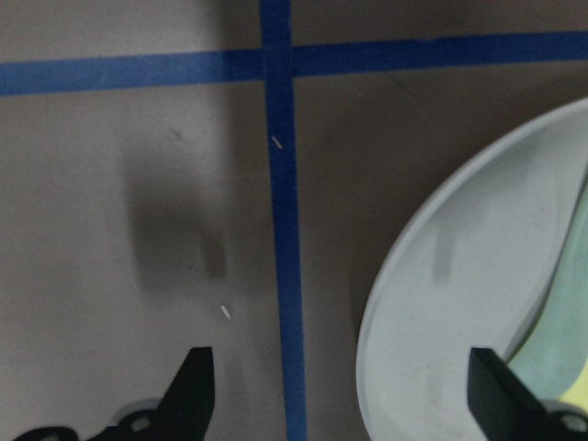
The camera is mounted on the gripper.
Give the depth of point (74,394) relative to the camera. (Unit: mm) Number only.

198

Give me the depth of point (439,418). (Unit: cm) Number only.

23.0

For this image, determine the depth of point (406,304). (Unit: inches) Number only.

7.8

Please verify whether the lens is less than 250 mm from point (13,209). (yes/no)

Yes.

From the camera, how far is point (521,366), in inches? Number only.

8.4

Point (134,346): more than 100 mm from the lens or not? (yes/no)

Yes.

